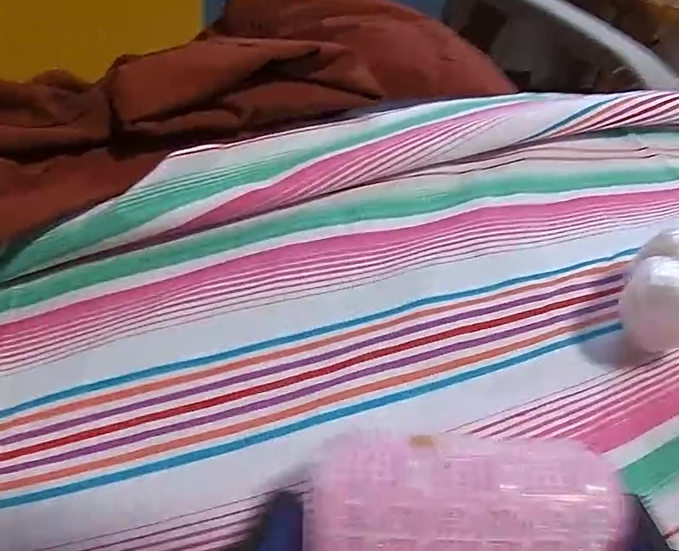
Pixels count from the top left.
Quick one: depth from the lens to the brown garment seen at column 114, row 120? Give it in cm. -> 21.5 cm
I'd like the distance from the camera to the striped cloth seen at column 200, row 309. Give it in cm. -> 16.6 cm
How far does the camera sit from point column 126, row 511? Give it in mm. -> 117 mm
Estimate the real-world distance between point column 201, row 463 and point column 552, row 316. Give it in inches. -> 4.7 in
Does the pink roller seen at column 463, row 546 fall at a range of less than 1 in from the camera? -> no
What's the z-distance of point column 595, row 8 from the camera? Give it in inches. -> 27.3 in
